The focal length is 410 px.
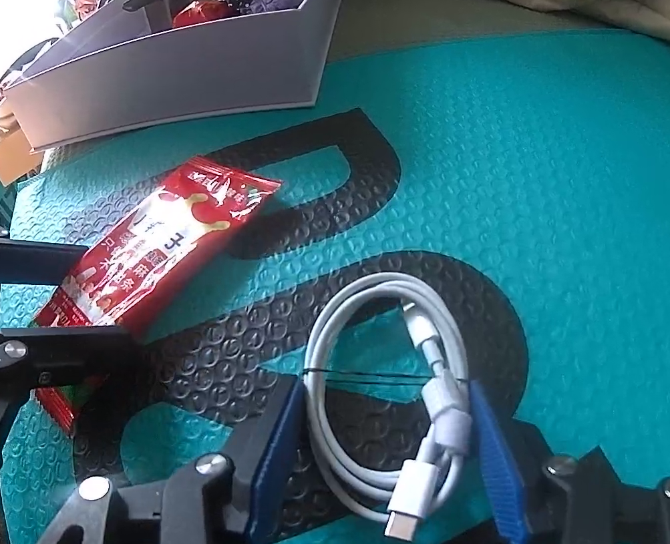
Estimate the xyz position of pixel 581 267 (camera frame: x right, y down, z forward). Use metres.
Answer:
(0.098, -0.002, 0.143)

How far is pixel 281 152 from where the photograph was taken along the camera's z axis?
0.654 ft

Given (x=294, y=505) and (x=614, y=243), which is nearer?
(x=294, y=505)

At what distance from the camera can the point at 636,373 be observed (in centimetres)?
11.5

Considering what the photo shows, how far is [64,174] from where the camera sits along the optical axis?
0.709ft

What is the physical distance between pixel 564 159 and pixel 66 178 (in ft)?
0.945

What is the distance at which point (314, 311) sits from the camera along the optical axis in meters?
0.147

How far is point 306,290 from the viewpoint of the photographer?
0.502ft

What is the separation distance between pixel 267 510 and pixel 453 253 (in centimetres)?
11.5

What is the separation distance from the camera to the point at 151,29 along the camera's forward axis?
327 millimetres

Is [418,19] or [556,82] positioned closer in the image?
[556,82]

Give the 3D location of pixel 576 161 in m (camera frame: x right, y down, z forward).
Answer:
(0.122, -0.058, 0.178)

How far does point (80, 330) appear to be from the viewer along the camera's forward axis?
0.388 feet

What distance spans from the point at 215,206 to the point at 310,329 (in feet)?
0.224

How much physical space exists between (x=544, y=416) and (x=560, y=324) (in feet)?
0.117

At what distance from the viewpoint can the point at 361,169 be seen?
0.187 meters

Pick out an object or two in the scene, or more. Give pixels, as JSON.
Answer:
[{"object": "coiled white cable", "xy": [387, 383]}]

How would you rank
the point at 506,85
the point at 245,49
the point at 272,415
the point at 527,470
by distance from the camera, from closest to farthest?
the point at 527,470 → the point at 272,415 → the point at 245,49 → the point at 506,85
